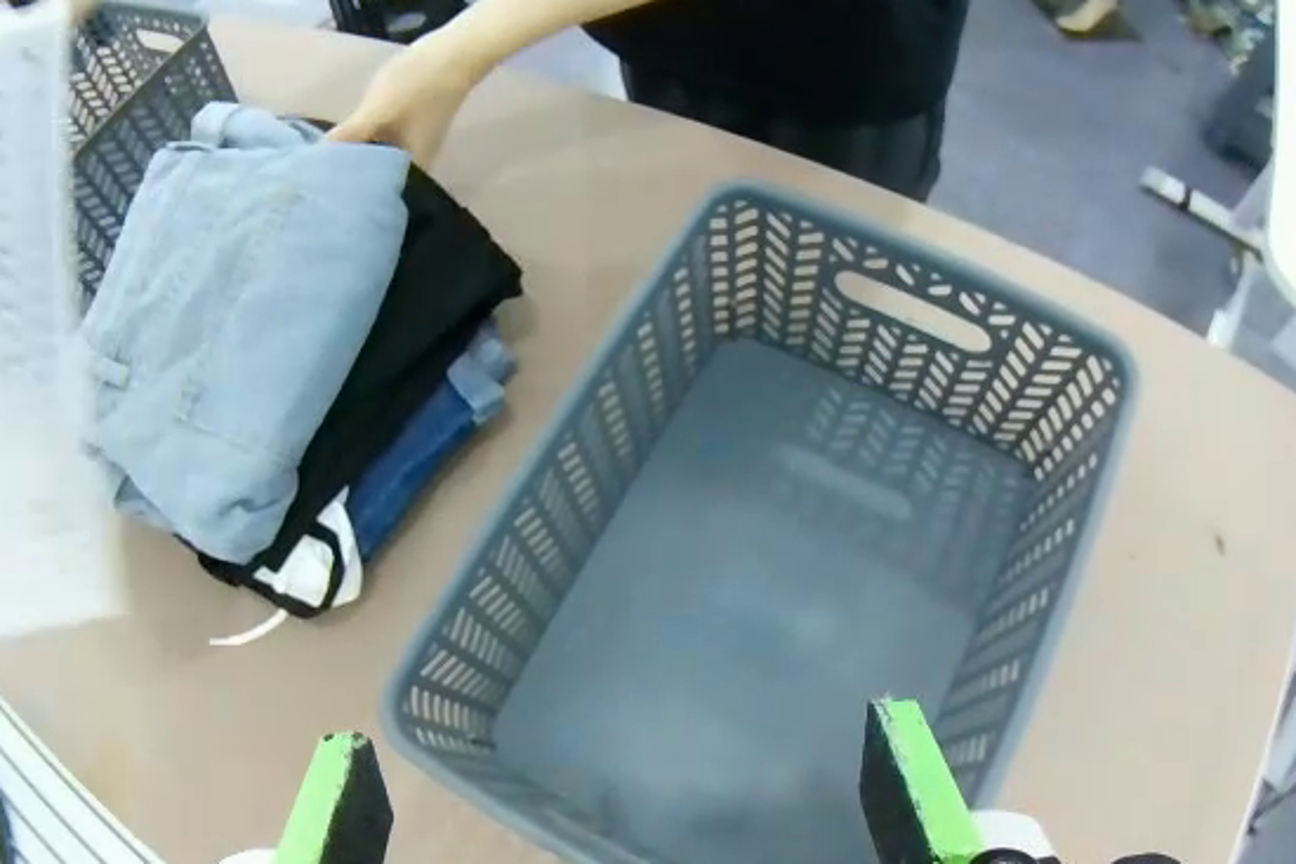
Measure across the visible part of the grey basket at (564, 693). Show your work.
Real span ~ 22.1 cm
Edges: (545, 436), (1031, 706)
Apparent span = sqrt((1031 - 545)**2 + (706 - 436)**2) = 556 px
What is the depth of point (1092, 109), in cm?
173.9
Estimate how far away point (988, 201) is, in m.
1.64
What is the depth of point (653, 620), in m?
0.44
